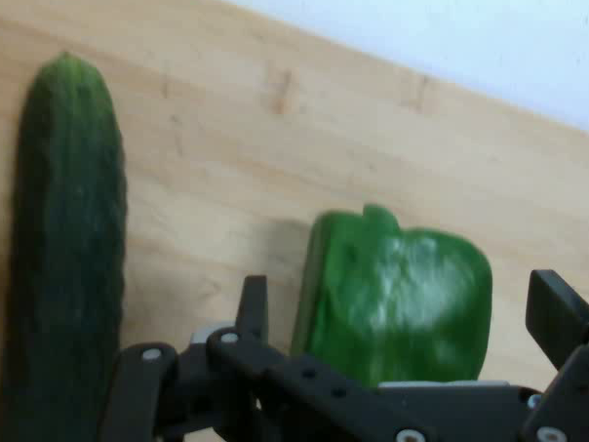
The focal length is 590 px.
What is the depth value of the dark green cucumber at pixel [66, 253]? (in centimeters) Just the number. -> 21.0
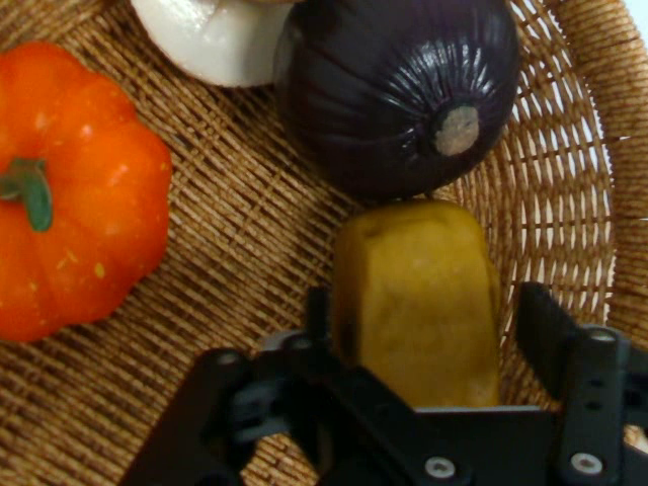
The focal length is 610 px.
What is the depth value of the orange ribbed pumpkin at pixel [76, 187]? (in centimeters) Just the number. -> 16.3
